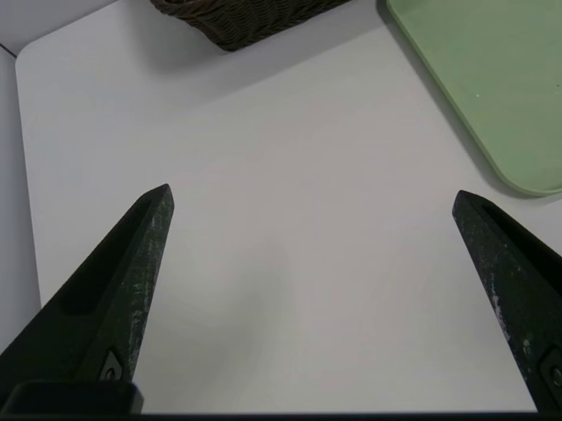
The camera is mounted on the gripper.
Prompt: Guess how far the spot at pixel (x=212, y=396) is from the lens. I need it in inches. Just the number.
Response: 11.7

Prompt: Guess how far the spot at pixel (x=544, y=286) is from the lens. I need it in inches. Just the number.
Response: 3.2

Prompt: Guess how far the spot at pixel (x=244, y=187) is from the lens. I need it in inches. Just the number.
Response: 13.8

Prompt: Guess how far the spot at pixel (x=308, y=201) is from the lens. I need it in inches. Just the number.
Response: 13.1

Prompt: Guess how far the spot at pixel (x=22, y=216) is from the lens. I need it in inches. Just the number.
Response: 15.7

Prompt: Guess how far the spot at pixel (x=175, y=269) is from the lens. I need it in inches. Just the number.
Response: 13.3

